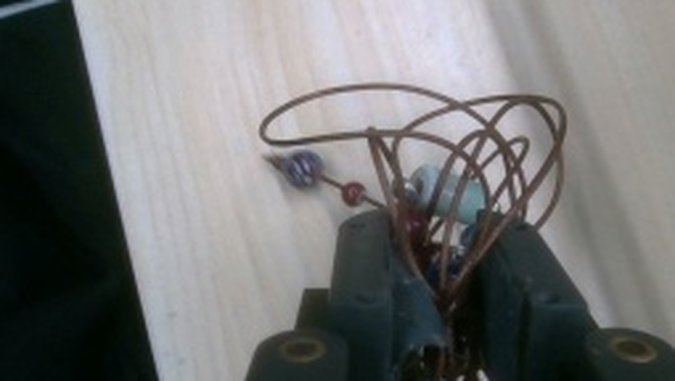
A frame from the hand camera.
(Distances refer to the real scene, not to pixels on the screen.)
Measured point to point, the point at (358, 19) and the point at (99, 292) are 15.4 cm apart.
Looking through the camera, the point at (75, 78) is about 27.1 cm away.
The camera's distance to the point at (176, 257) comes out to 14.6 cm.
Relative to the camera, the point at (133, 205) sits at a depth of 14.9 cm.
The point at (559, 321) lies at roughly 7.1 cm from the camera.
The actual distance between the point at (379, 242) and the point at (176, 257) is close to 7.2 cm.
The point at (99, 292) is at a depth of 23.6 cm.
From the camera's viewpoint, the closer of the point at (358, 19) and the point at (379, 242) is the point at (379, 242).
